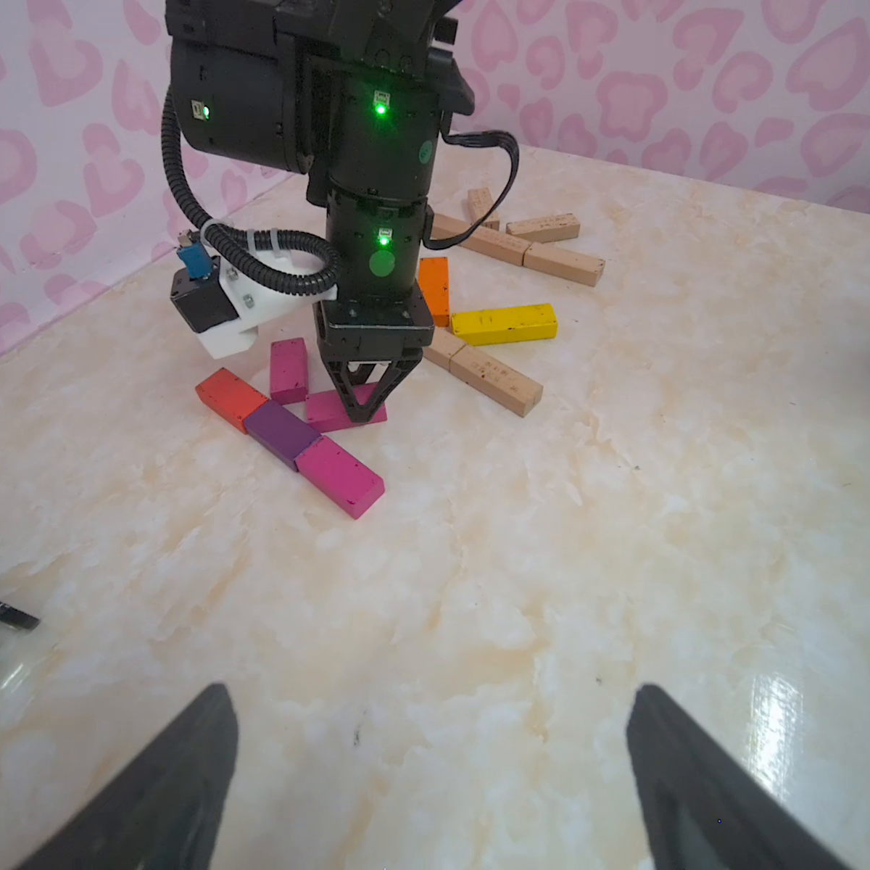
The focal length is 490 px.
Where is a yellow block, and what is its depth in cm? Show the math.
Location: (530, 321)
Endpoints: (452, 330), (556, 320)
Apparent span = sqrt((556 - 452)^2 + (330 - 320)^2) = 104 px
Physical span ≈ 9.2 cm
Distance from the camera = focal length * physical span / apparent span = 490 * 9.2 / 104 = 43.3 cm
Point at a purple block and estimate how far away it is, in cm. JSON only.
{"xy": [279, 430], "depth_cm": 36.5}
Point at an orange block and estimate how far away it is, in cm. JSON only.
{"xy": [225, 391], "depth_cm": 39.4}
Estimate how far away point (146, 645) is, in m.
0.284
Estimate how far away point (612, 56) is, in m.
0.624
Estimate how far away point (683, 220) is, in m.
0.544
